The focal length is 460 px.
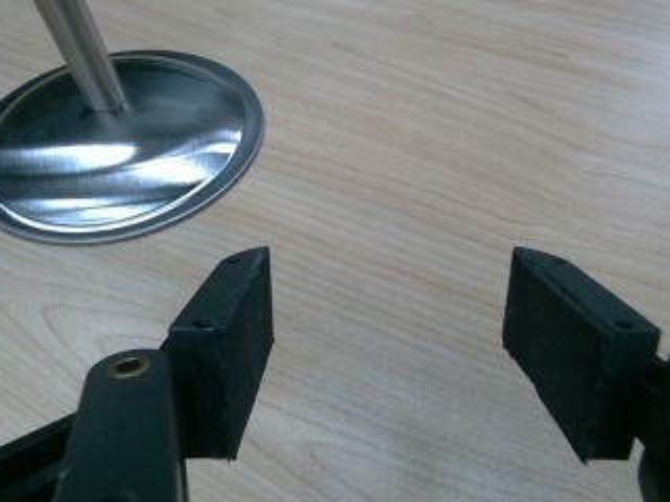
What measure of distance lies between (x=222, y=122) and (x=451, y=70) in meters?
0.14

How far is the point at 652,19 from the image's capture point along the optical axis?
31.4 cm

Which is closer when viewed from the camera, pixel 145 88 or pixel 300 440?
pixel 300 440

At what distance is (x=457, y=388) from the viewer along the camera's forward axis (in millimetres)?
163

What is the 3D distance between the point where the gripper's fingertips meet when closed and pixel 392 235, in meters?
0.09

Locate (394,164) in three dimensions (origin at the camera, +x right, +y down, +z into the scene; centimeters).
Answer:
(3.0, -4.4, 22.9)

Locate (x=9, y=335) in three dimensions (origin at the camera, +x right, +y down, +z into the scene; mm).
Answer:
(-123, 32, 175)

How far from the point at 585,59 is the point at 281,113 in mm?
199

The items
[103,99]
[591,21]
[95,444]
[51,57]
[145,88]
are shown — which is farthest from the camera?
[591,21]

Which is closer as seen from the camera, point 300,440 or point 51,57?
point 300,440

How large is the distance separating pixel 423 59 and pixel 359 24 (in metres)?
0.06

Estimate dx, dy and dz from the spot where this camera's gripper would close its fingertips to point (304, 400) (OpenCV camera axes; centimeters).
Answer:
(-2.3, 4.4, 4.9)

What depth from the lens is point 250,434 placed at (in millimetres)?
154

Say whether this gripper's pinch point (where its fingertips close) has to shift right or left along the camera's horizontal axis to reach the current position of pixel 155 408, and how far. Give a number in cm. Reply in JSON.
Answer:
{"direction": "left", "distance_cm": 3.6}

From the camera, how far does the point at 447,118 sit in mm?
251

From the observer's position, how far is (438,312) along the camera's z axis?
181 millimetres

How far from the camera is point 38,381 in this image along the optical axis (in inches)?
6.49

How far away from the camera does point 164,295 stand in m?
0.18

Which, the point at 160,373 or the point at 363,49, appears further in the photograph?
the point at 363,49

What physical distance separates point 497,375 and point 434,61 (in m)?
0.20

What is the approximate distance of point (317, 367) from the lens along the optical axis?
168mm

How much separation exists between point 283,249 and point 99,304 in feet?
0.25

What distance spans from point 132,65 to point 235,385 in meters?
0.25

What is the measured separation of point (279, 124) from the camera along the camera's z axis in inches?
9.71

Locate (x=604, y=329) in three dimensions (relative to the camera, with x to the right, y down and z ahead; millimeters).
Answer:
(42, 12, 69)

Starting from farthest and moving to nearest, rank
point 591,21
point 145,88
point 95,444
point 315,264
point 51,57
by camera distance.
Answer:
point 591,21, point 51,57, point 145,88, point 315,264, point 95,444

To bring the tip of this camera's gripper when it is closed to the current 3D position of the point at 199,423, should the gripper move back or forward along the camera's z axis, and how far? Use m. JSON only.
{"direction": "back", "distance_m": 0.039}
